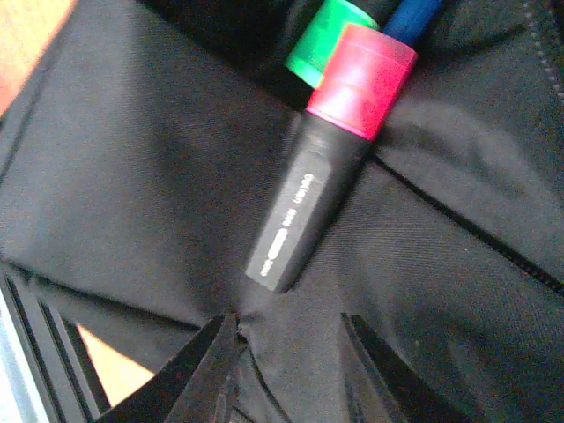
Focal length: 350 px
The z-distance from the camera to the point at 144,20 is four inches.
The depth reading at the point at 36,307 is twelve inches.
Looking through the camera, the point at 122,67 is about five inches away.
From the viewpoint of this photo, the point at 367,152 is five inches away.
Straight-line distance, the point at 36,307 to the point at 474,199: fourteen inches.
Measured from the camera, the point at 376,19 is five inches away.
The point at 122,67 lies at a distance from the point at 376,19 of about four inches.
